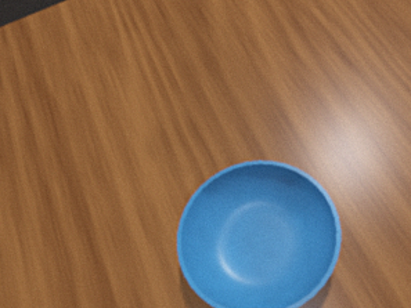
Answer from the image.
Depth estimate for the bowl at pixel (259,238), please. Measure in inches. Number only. 10.0
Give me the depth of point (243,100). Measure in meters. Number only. 0.333
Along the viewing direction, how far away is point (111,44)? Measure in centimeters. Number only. 41.5
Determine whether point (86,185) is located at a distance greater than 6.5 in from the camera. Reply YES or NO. YES
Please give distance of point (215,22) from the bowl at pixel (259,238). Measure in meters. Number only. 0.248
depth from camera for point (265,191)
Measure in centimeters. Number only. 26.8
